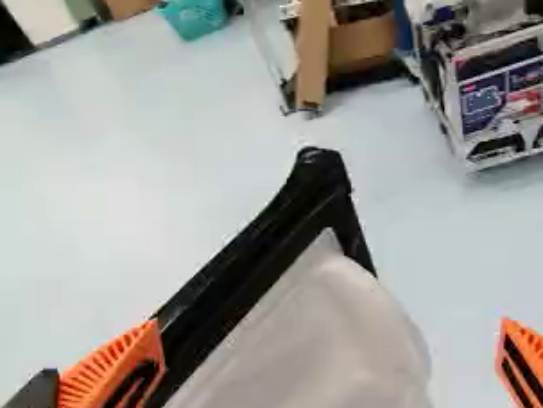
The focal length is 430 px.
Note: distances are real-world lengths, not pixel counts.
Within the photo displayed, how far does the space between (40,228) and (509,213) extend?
213.0cm

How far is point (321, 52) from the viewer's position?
78.27 inches

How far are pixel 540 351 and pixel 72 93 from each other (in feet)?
14.360

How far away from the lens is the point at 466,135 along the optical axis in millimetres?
1274

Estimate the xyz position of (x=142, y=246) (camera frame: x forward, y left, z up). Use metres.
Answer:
(1.799, 0.511, -0.178)

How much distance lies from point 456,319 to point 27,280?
1.746m

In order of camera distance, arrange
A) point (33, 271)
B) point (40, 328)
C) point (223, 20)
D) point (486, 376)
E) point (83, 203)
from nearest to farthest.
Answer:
point (486, 376) → point (40, 328) → point (33, 271) → point (83, 203) → point (223, 20)

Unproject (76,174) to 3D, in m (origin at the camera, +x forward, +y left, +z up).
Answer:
(2.615, 1.095, 0.156)

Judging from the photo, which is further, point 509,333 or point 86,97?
point 86,97

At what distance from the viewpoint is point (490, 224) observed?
119.8 cm

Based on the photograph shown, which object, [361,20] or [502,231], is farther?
[361,20]

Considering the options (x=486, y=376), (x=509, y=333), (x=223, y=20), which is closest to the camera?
(x=509, y=333)

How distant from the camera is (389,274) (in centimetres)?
120.2

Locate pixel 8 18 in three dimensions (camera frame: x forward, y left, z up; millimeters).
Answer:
(5832, 3182, 2245)

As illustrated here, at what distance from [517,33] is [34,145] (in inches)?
124.52

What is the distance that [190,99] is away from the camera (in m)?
2.922

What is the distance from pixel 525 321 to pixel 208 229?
1167 mm

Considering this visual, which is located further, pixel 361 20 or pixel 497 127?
pixel 361 20

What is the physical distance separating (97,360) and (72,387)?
1.5 centimetres

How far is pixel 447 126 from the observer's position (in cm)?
134.8

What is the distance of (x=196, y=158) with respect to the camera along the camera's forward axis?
2230 mm

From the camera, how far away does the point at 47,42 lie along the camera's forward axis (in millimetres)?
5923

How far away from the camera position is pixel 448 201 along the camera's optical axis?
4.366 feet
